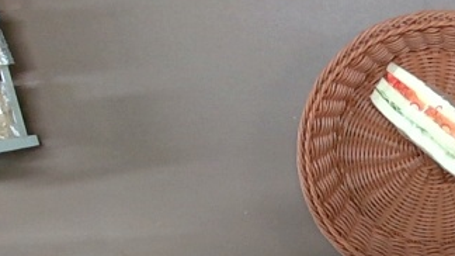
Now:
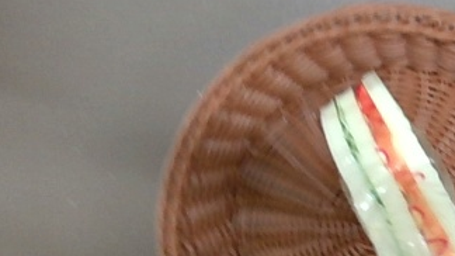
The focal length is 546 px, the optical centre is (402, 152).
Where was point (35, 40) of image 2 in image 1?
[190, 124]
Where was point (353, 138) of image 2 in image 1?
[395, 103]
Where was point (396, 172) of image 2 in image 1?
[426, 111]
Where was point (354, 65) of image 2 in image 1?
[378, 63]
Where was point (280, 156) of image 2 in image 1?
[356, 135]
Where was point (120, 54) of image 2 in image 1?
[240, 113]
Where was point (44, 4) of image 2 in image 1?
[187, 102]
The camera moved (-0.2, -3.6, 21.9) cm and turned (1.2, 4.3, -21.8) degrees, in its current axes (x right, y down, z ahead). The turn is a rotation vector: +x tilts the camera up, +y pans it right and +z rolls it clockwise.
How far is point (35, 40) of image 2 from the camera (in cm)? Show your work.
Same point in image 1: (190, 124)
Lens distortion: small
Corrected for the turn = (190, 124) rotated by (-1.2, -4.3, 21.8) degrees = (167, 48)
Shift in x = 167 - 35 = 132 px
Pixels from centre = 167 - 402 = -235 px
Depth = (focal length * move right - pixels from centre * move ahead) / shift = (546 * (-0.2) - (-235) * 21.9) / 132 = (-109.2 - (-5146.5)) / 132 = 5037.3 / 132 = 38.2 cm
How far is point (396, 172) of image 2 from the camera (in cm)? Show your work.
Same point in image 1: (426, 111)
Lens distortion: small
Corrected for the turn = (426, 111) rotated by (-1.2, -4.3, 21.8) degrees = (397, 126)
Shift in y = 126 - 172 = -46 px
Pixels from centre = 126 - 152 = -26 px
Depth = (focal length * move down - pixels from centre * move ahead) / shift = (546 * (-3.6) - (-26) * 21.9) / (-46) = (-1965.6 - (-569.4)) / (-46) = -1396.2 / (-46) = 30.4 cm
